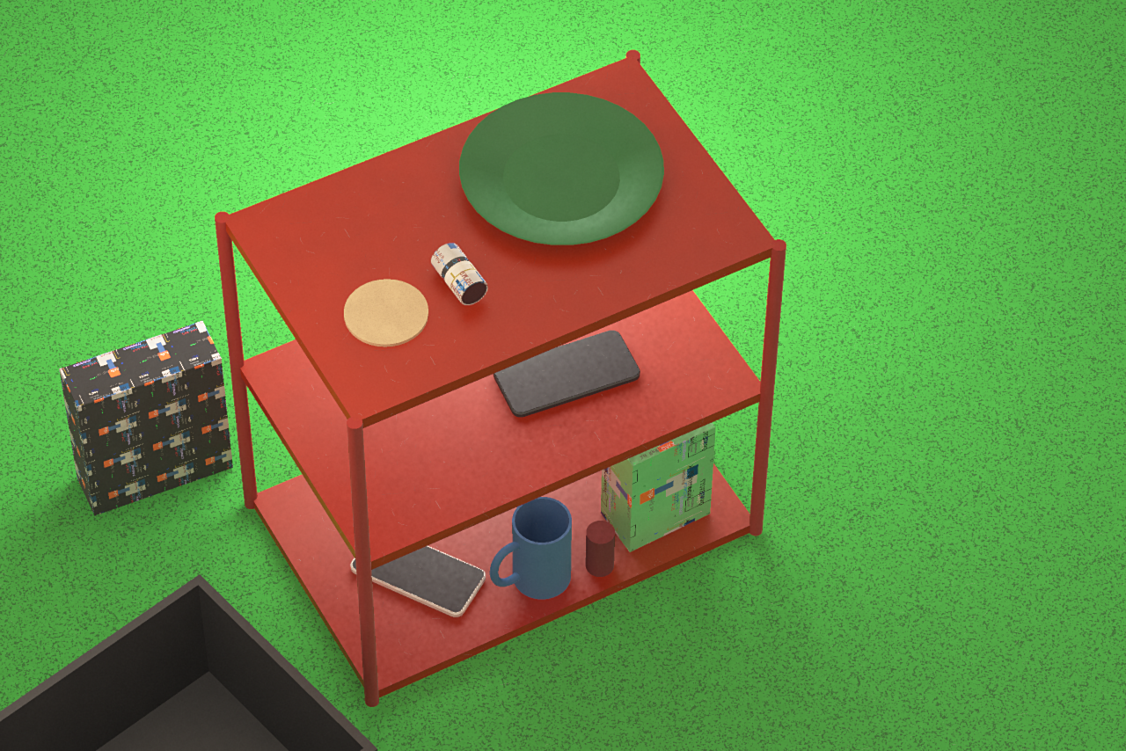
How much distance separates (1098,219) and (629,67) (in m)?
0.812

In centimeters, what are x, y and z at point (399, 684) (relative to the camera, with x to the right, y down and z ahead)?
(-18.2, 34.5, 401.9)

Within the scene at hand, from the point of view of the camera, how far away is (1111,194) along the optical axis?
176.85 inches

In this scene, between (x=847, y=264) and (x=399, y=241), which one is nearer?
(x=399, y=241)

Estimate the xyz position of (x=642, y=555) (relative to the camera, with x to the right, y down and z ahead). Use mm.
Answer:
(91, 206, 4123)

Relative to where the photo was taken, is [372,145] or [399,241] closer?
[399,241]

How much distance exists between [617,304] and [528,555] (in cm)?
42.1

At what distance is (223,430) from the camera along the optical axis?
13.632 ft

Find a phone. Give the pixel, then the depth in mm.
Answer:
(431, 579), 4090 mm

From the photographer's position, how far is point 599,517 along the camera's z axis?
4.156 metres

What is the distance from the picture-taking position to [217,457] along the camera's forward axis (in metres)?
4.189

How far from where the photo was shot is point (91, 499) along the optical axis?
415.3 centimetres

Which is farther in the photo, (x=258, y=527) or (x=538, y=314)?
(x=258, y=527)

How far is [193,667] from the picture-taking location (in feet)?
13.142

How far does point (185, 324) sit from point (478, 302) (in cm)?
73.3

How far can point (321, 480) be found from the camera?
3880 mm

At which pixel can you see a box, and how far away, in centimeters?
(147, 417), 407.8 centimeters

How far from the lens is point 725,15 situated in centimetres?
468.2

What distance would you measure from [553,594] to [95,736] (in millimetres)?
540
